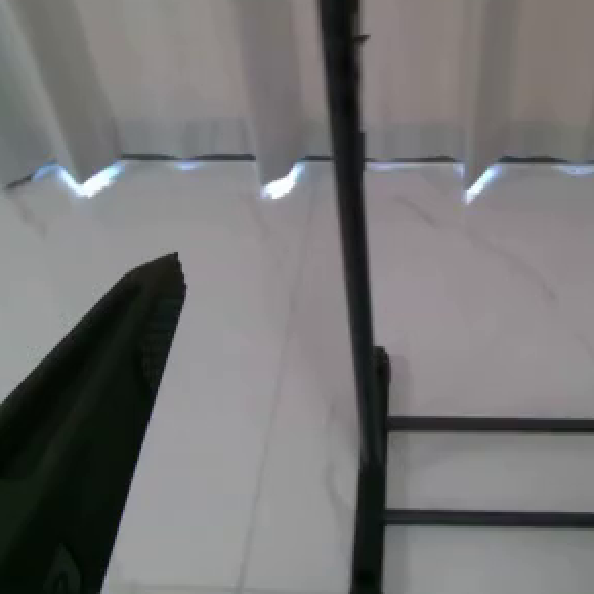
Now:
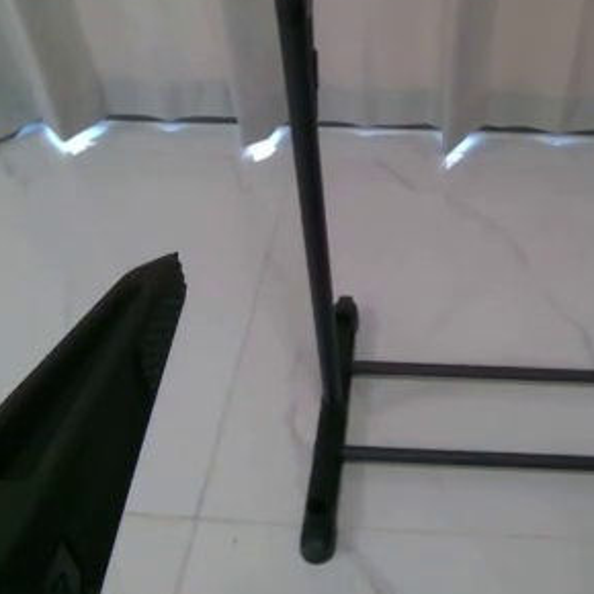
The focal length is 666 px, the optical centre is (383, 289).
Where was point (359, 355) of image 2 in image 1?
[393, 410]
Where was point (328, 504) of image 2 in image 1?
[374, 573]
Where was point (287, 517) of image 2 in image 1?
[333, 586]
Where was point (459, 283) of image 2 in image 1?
[490, 327]
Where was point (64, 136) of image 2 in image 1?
[80, 177]
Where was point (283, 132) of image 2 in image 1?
[302, 167]
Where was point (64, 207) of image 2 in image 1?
[84, 254]
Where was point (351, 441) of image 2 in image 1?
[392, 503]
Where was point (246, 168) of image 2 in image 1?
[265, 208]
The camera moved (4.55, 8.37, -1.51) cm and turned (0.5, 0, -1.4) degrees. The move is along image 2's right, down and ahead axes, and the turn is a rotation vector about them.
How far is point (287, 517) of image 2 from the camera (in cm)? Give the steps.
Same point in image 1: (333, 586)
Lens distortion: small
Without the rotation = (333, 586) rotated by (-0.5, 0, 1.4) degrees = (325, 592)
Disparity in y = 592 - 517 = 75 px
Pixels from centre = 592 - 289 = 303 px
Depth = (focal length * move down - pixels from centre * move ahead) / disparity = (666 * 8.37 - 303 * (-1.51)) / 75 = (5574.42 - (-457.53)) / 75 = 6031.95 / 75 = 80.4 cm
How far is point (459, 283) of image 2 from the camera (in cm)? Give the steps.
Same point in image 1: (490, 327)
Lens distortion: small
Without the rotation = (490, 327) rotated by (-0.5, 0, 1.4) degrees = (489, 335)
Disparity in y = 335 - 283 = 52 px
Pixels from centre = 335 - 289 = 46 px
Depth = (focal length * move down - pixels from centre * move ahead) / disparity = (666 * 8.37 - 46 * (-1.51)) / 52 = (5574.42 - (-69.46)) / 52 = 5643.88 / 52 = 108.5 cm
